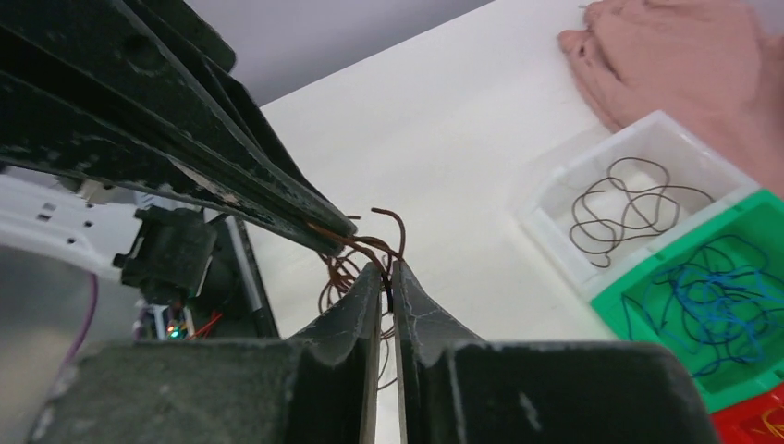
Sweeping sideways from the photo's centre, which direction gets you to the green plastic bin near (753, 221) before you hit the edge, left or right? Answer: right
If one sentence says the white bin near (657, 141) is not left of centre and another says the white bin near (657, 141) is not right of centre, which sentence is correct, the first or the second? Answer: the first
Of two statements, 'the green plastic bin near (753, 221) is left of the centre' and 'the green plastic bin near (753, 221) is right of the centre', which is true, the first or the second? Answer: the second
